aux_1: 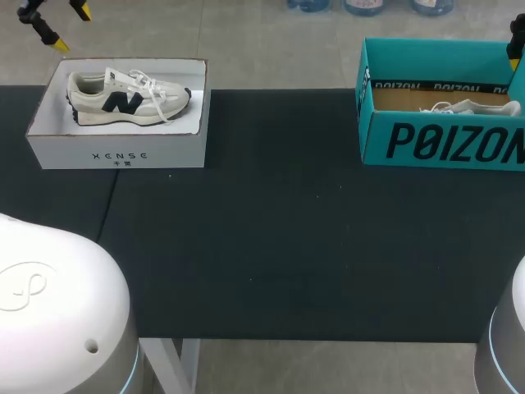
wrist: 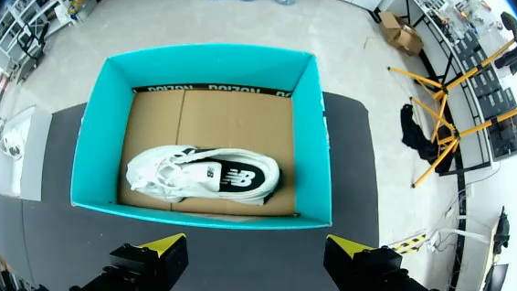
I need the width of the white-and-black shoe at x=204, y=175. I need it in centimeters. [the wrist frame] 7.6cm
